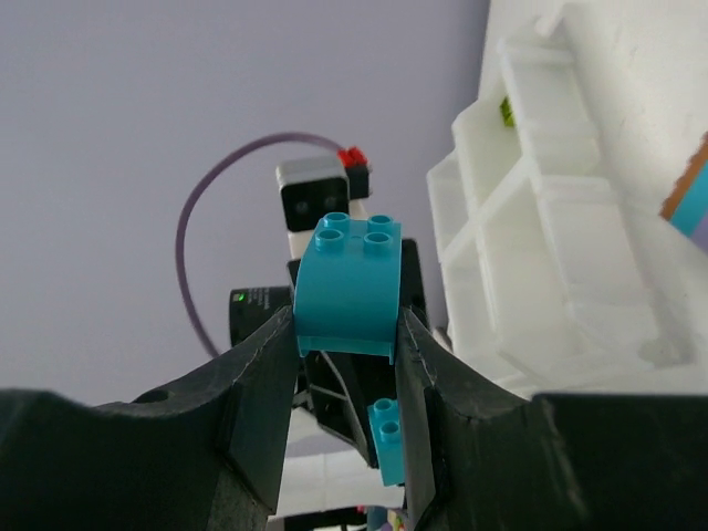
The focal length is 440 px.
Q: Which has the larger depth value, the spot at pixel <617, 24> or the spot at pixel <73, 186>?
A) the spot at pixel <617, 24> B) the spot at pixel <73, 186>
A: B
Q: Depth of the spot at pixel <621, 264> from the viewer?
A) 57cm B) 35cm C) 12cm D) 21cm
A: B
Q: which is deeper the spot at pixel <320, 144> or the spot at pixel <527, 393>
A) the spot at pixel <320, 144> B) the spot at pixel <527, 393>
A: A
